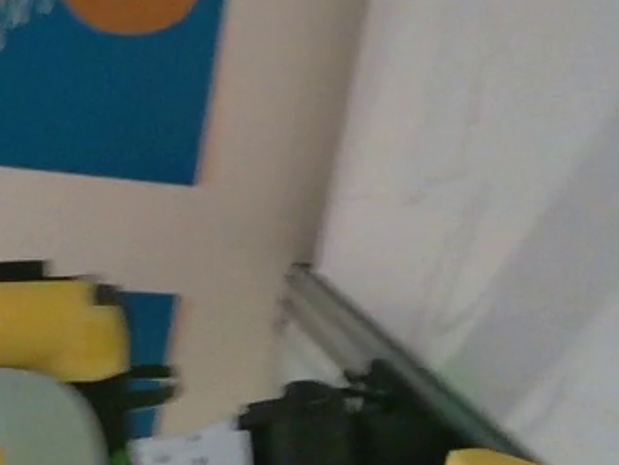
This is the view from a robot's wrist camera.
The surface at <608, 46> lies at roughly 44.9 cm from the camera.
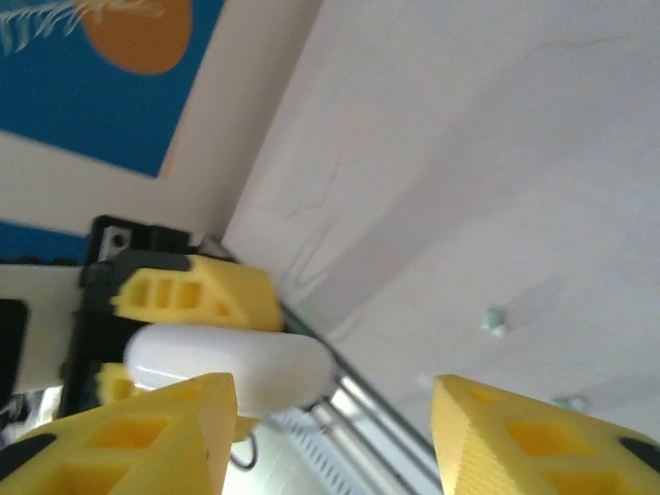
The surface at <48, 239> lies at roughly 62.2 cm from the camera.
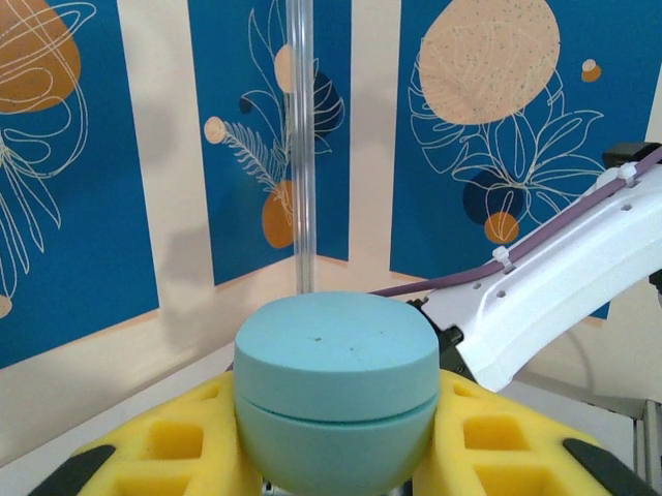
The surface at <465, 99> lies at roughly 74.1 cm from the camera.
